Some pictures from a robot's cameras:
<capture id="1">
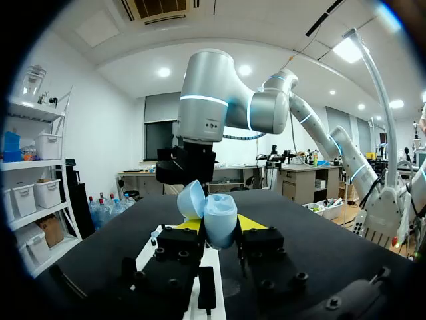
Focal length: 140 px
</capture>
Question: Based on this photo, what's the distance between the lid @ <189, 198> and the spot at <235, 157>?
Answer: roughly 287.4 cm

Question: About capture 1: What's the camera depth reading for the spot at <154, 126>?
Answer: roughly 300.1 cm

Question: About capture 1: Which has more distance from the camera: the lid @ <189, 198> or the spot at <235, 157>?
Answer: the spot at <235, 157>

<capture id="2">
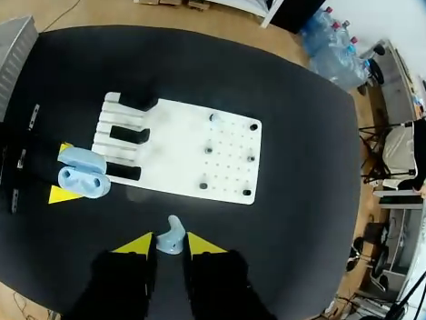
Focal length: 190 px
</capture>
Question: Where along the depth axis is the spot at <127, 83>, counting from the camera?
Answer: roughly 31.3 cm

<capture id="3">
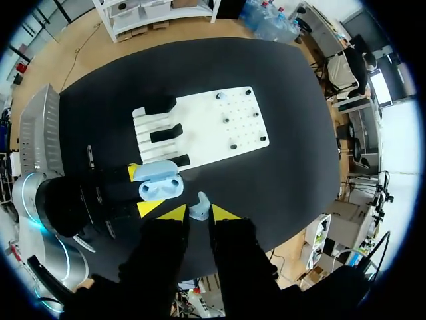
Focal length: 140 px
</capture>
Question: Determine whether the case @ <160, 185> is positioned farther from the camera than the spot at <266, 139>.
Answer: no

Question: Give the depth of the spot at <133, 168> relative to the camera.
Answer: roughly 14.4 cm

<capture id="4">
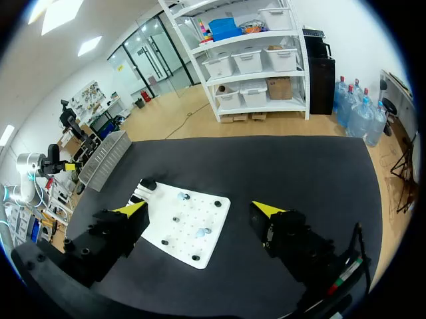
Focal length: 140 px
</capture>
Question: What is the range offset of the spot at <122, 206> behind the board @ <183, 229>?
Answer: roughly 12.0 cm

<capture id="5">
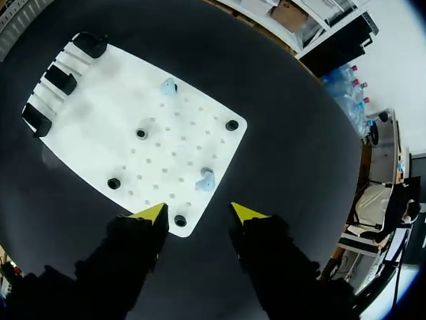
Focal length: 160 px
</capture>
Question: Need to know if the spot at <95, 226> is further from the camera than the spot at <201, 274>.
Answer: no

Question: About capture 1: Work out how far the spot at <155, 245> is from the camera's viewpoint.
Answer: roughly 24.4 cm

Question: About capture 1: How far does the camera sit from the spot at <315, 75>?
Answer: roughly 176.8 cm

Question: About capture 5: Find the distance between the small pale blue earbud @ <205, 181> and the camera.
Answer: roughly 14.4 cm

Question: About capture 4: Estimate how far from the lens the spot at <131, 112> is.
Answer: roughly 419.4 cm

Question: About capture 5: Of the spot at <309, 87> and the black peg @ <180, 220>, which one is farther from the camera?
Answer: the spot at <309, 87>

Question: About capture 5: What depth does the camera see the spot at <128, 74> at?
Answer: roughly 15.2 cm

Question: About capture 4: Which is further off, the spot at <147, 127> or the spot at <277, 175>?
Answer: the spot at <147, 127>

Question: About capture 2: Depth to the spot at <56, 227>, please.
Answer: roughly 24.5 cm

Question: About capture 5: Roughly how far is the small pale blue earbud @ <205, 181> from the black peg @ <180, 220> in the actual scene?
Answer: roughly 5.4 cm

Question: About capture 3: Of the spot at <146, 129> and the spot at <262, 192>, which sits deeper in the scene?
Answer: the spot at <262, 192>

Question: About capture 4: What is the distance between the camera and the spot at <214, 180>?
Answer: roughly 33.2 cm

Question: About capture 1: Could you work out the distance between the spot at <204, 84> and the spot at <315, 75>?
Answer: roughly 281.8 cm

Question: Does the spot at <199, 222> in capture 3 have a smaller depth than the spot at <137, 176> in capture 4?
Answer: yes

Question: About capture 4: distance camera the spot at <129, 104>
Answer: roughly 428.7 cm

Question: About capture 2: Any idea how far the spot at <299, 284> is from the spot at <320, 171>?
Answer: roughly 27.1 cm

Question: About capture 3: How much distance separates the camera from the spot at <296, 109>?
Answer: roughly 34.6 cm

